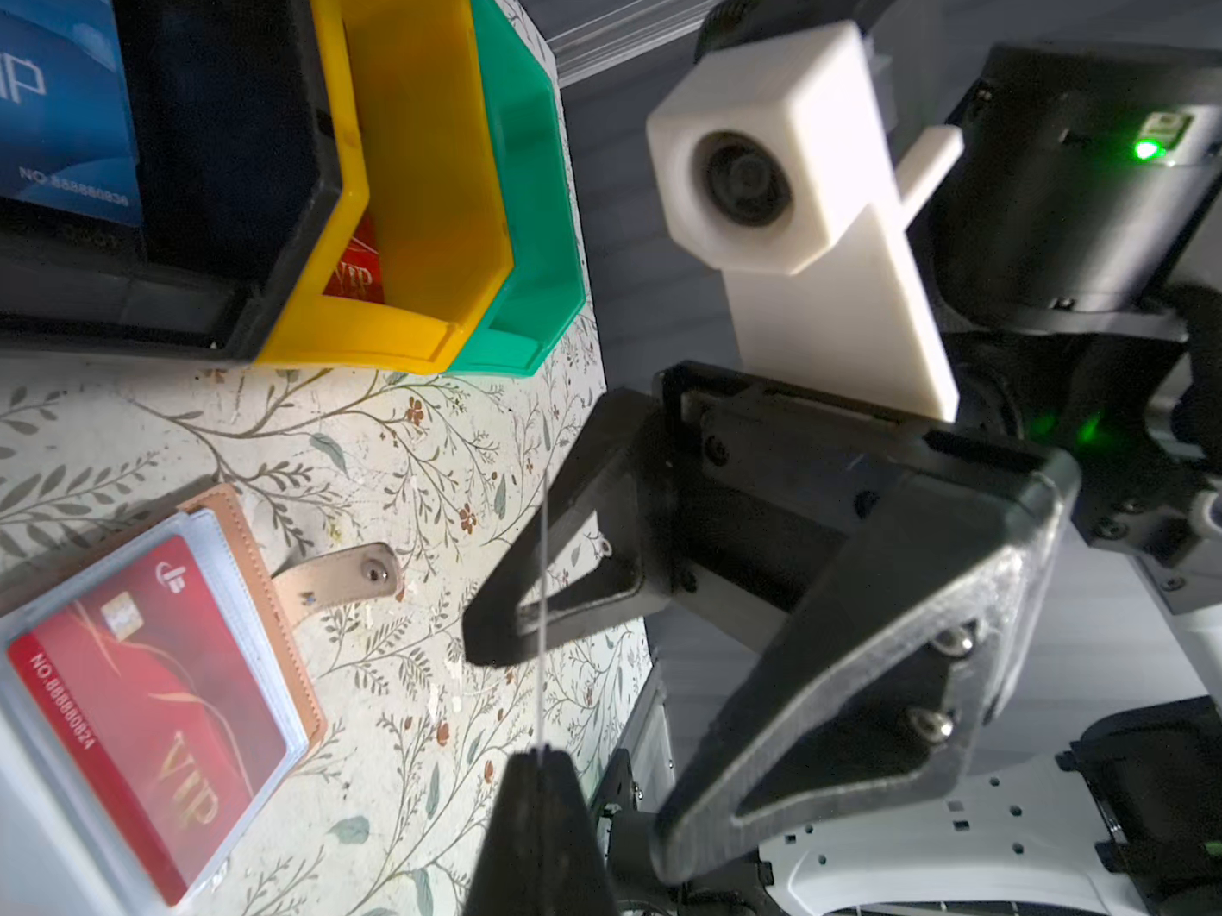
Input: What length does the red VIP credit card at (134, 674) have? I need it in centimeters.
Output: around 8.5 cm
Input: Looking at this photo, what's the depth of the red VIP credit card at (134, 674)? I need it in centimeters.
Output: around 16.3 cm
